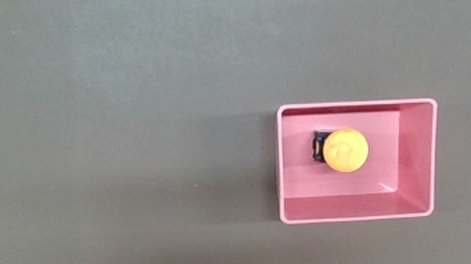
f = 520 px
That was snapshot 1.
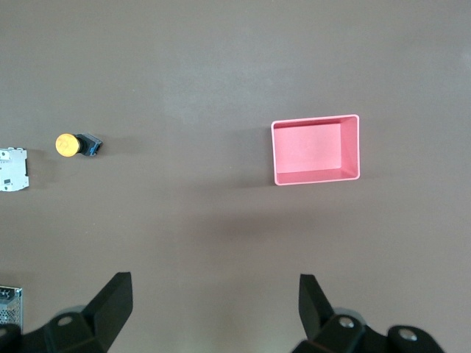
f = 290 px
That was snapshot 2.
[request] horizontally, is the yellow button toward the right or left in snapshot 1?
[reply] Right
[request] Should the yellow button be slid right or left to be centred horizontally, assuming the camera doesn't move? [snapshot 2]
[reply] Right
